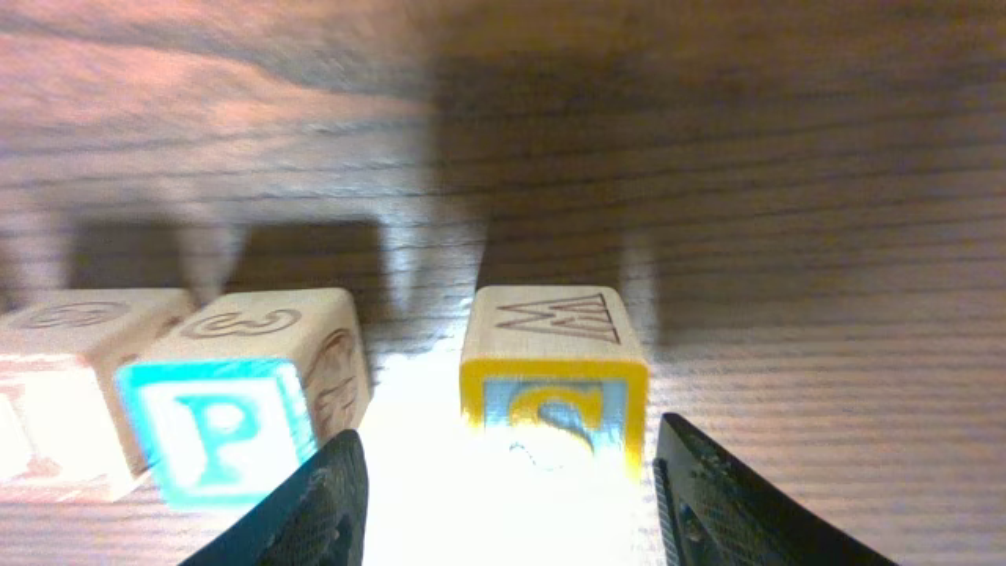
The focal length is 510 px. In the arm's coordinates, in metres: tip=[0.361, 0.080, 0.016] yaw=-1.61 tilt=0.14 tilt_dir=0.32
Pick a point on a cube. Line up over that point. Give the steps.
Cube: pixel (71, 461)
Going straight down, the gripper lands at: (496, 467)
Gap right in the image ≈ -0.075 m
Gap up in the image ≈ 0.003 m
Image right, in the arm's axes = (cos(yaw), sin(yaw)) = (cos(-1.61), sin(-1.61)) = (-0.039, -0.999)
Image up, in the arm's axes = (-sin(yaw), cos(yaw)) = (0.999, -0.039)
Move = gap right × image right + gap up × image up = -0.075 × (-0.039, -0.999) + 0.003 × (0.999, -0.039) = (0.006, 0.075) m
Target = tip + move = (0.361, 0.080) + (0.006, 0.075) = (0.367, 0.155) m
Distance to move = √(0.006² + 0.075²) = 0.075 m
Already lined up (within 0.02 m)? 0.075 ≥ 0.02, so no
